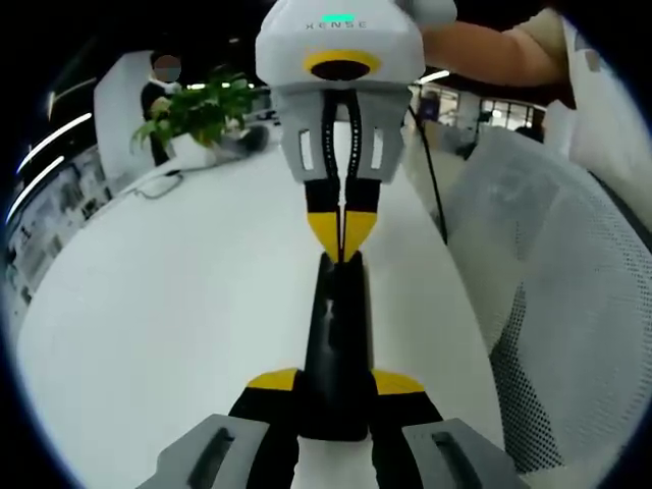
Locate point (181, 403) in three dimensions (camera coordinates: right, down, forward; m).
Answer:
(-0.109, 0.099, 0.097)

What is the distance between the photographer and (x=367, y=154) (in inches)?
4.67

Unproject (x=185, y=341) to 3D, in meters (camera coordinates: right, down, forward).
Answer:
(-0.122, 0.064, 0.135)

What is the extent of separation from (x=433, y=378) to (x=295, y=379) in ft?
0.294

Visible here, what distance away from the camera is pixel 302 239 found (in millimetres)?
231

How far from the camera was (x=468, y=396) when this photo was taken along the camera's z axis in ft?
0.337

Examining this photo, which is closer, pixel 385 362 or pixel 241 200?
pixel 385 362

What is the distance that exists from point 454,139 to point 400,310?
195.06 inches

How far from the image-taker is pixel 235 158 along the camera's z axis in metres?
0.522

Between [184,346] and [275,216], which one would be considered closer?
[184,346]

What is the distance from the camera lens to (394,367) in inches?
4.97

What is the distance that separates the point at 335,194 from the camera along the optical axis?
136 mm

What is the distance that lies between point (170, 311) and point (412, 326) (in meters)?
0.213

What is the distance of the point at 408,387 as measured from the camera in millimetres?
81

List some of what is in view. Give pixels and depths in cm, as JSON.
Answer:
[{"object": "black remote control", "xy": [334, 346], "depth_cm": 12.7}, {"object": "white table", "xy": [153, 306], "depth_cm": 15.8}]

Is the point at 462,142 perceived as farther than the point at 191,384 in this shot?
Yes

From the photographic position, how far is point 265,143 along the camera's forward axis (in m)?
0.593

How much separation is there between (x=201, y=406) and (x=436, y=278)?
21.8 centimetres
